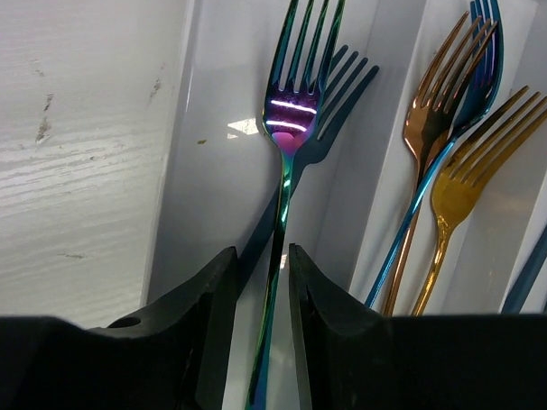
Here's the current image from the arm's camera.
The distance from the camera to the iridescent metal fork near (287, 134) comes out to 143 mm.
The spot at (53, 82) sits 129 mm from the camera.
Between the spot at (397, 102) and the spot at (38, 99), the more distant from the lens is the spot at (397, 102).
The vector from the iridescent metal fork near (287, 134) to the spot at (397, 102) has a length of 55 mm.
From where the picture was taken, the spot at (256, 118) is about 148 mm away.
The distance from the camera to the spot at (41, 121) comes out to 130 mm.
As the crow flies, the spot at (38, 99) to the spot at (53, 82) is 8 mm.
